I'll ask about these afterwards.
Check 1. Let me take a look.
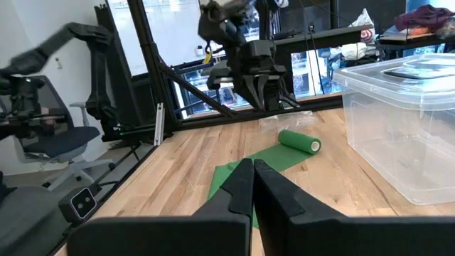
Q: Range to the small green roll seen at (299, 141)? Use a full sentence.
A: Measured from the camera, the small green roll seen at (299, 141) is 49.2 cm away.
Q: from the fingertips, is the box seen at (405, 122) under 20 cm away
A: No.
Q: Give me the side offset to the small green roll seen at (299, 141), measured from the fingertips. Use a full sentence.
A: Taken left-right from the claw, the small green roll seen at (299, 141) is located 13.2 cm to the right.
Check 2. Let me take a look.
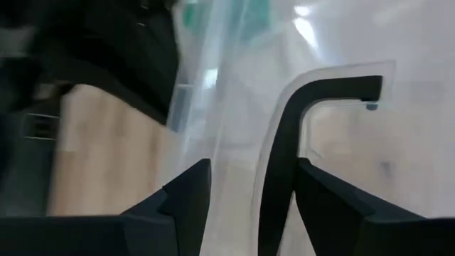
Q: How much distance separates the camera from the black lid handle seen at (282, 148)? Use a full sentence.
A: The black lid handle seen at (282, 148) is at a depth of 9.3 cm.
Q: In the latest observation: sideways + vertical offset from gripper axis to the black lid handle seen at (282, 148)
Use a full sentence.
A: In the plane at right angles to the fingers, the tool must move to align with the black lid handle seen at (282, 148) by 1.0 cm to the right and 1.6 cm up.
